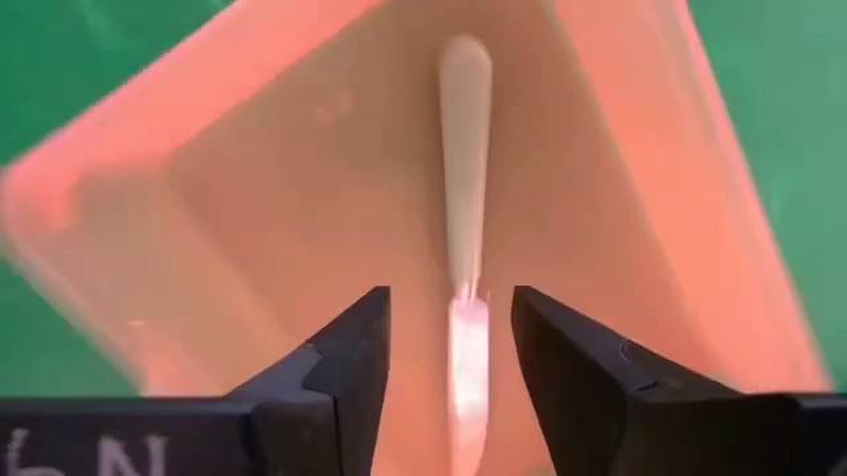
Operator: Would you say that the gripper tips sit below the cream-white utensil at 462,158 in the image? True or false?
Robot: true
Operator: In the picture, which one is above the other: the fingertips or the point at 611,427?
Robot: the fingertips
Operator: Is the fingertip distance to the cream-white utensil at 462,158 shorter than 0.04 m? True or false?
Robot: false
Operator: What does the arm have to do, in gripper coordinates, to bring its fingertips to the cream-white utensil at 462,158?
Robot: 0.006 m to the right, 0.024 m up, 0.082 m forward
